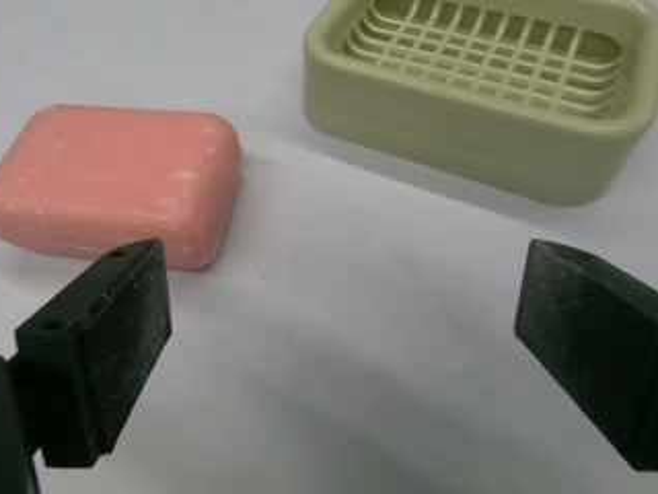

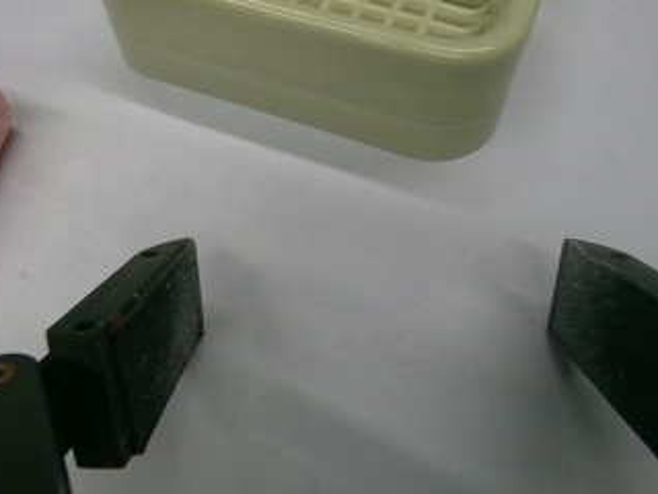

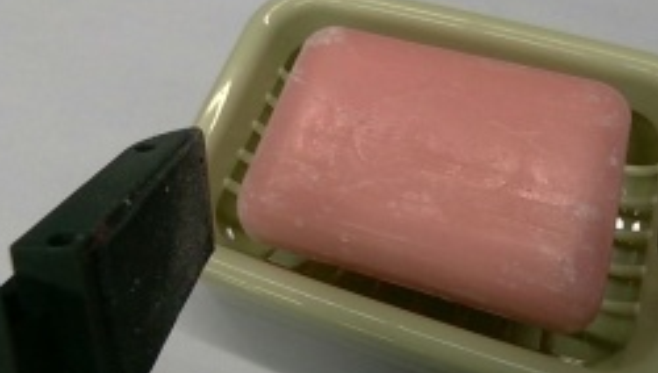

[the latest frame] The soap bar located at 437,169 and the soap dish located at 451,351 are 1.4 inches apart.
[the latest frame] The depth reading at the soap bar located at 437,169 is 4.6 inches.
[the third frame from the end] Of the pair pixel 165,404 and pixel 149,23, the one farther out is pixel 149,23.
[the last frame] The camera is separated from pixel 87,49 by 8.0 inches.
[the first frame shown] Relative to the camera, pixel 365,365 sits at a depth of 5.2 inches.
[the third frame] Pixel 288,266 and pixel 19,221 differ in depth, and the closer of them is pixel 288,266.
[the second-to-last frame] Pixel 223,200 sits 4.7 inches from the camera.
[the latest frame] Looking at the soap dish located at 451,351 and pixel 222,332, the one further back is pixel 222,332.
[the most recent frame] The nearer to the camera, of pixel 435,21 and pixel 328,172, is pixel 328,172.
